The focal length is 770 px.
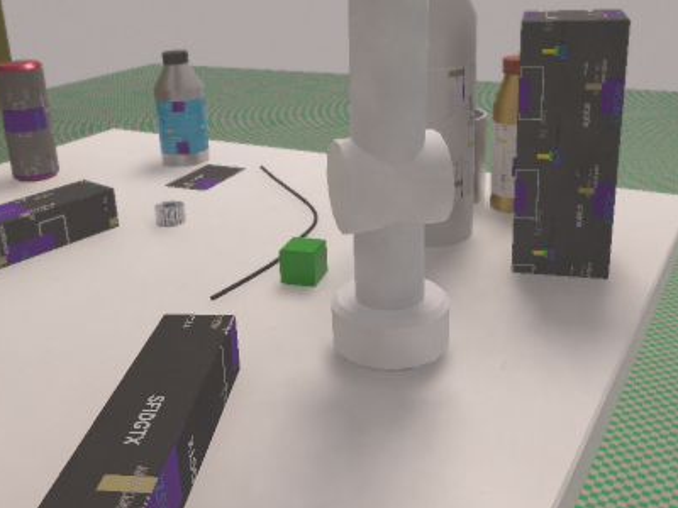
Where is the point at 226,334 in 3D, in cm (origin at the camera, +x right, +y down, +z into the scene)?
(-6.5, 4.6, 44.4)

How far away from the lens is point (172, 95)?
34.07 inches

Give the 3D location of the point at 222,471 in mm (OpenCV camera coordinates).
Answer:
(-58, 109, 391)

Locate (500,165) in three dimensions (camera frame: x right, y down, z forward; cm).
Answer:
(14.8, -8.2, 70.3)

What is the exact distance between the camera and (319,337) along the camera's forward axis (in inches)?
20.19

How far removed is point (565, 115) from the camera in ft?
1.77

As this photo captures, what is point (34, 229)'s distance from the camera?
65.2 centimetres

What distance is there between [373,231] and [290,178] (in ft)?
1.32

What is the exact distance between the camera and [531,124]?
0.55 meters

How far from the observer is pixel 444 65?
589mm

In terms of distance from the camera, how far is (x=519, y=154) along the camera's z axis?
1.832 feet

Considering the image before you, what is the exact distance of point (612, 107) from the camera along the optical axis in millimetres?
530

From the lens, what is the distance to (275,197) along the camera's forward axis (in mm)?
783
